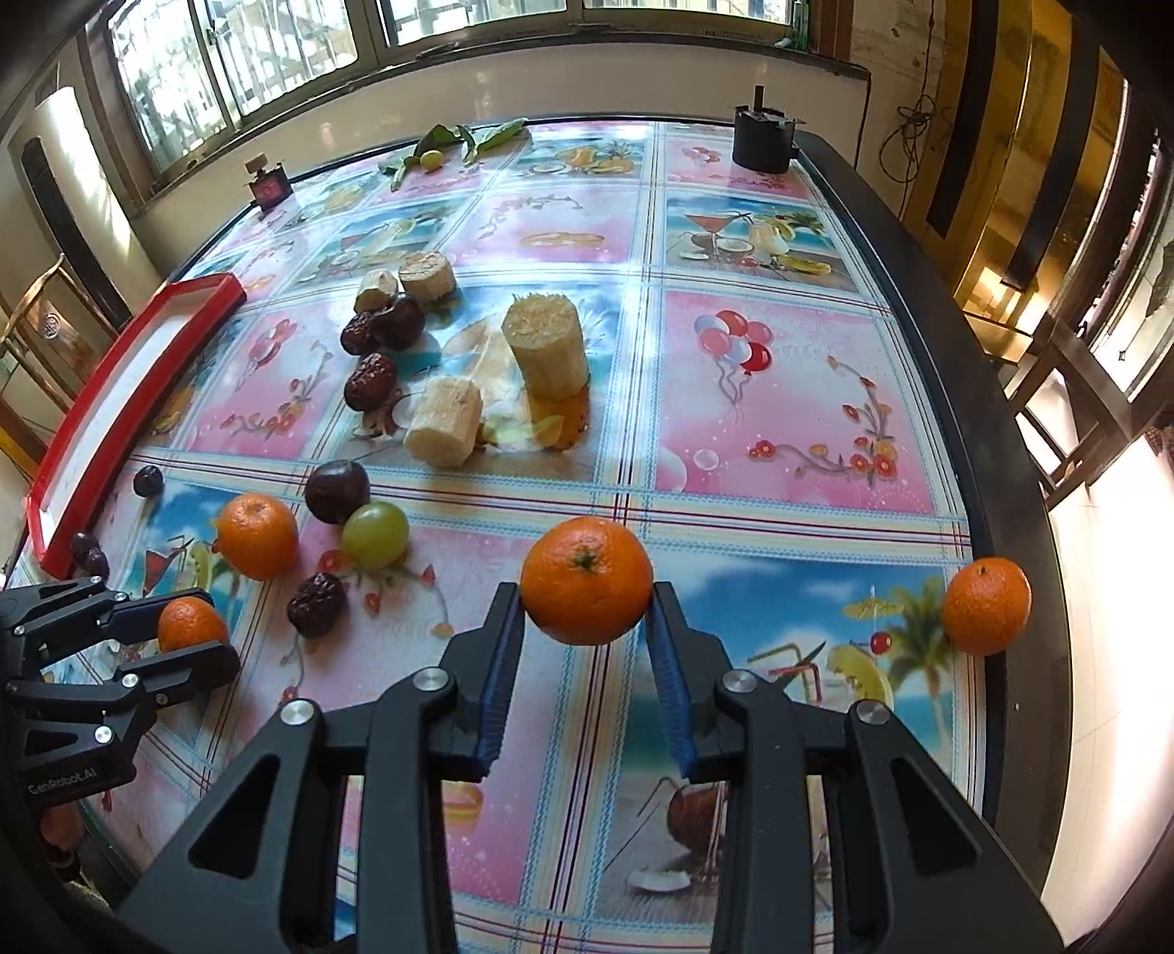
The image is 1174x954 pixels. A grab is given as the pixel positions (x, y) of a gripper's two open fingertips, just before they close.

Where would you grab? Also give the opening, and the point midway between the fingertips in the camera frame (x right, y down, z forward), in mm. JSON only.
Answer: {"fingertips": [[486, 376], [608, 352]], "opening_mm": 52, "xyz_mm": [-14, -49, 182]}

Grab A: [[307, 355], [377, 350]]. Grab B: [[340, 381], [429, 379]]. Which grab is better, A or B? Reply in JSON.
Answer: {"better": "B", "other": "misses"}

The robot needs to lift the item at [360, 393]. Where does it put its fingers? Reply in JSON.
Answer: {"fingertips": [[336, 402], [418, 379]]}

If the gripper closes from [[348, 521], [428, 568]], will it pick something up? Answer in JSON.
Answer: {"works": true}

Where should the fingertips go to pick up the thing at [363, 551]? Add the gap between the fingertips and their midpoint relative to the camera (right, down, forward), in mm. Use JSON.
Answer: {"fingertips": [[320, 530], [454, 576]], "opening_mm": 63, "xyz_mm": [-72, 24, 149]}

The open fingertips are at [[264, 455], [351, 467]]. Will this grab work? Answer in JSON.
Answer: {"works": false, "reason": "misses"}

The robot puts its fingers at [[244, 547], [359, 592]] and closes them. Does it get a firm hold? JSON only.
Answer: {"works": false, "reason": "blocked"}

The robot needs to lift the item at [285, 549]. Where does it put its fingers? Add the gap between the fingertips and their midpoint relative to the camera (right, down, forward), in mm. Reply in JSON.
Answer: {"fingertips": [[239, 602], [302, 488]], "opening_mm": 56, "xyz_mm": [-127, 25, 152]}

